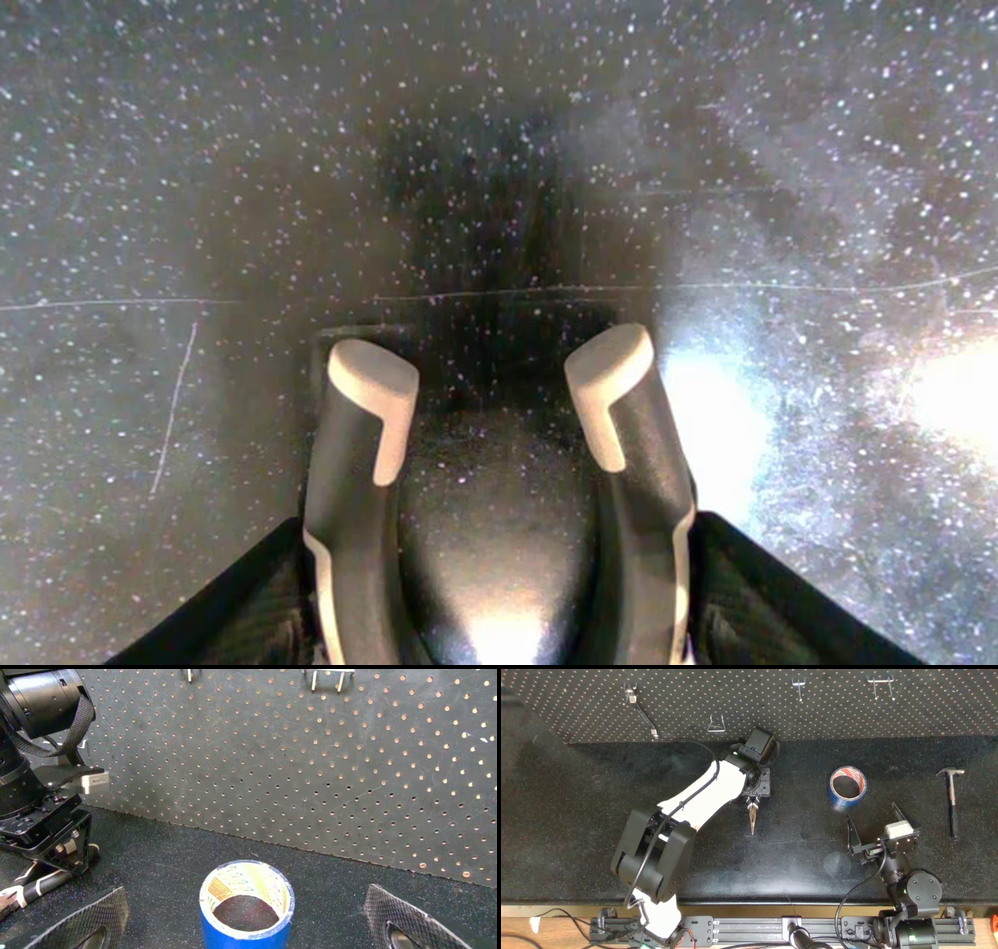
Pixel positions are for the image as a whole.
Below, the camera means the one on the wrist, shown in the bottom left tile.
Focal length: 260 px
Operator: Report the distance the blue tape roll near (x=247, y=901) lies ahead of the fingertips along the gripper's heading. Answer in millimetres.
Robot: 134 mm.
